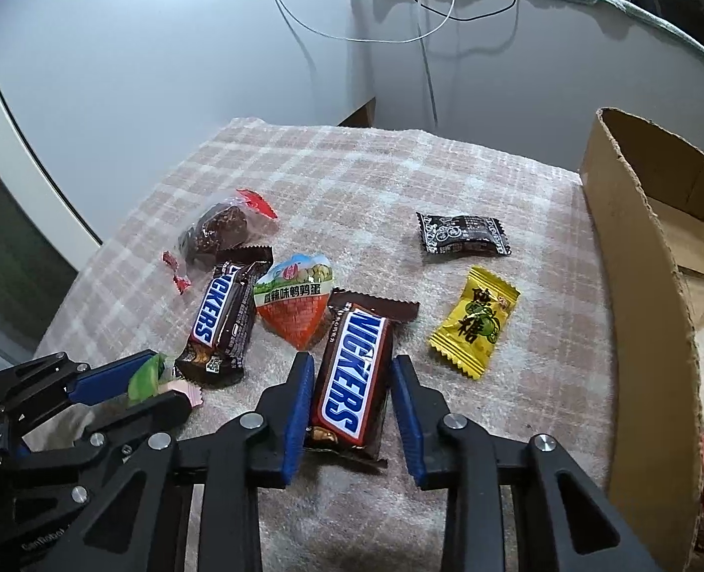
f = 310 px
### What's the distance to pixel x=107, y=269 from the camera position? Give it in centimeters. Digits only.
21

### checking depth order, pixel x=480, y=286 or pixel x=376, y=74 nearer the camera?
pixel x=480, y=286

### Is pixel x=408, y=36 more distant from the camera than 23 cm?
Yes.

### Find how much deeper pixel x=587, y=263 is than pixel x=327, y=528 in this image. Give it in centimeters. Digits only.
5

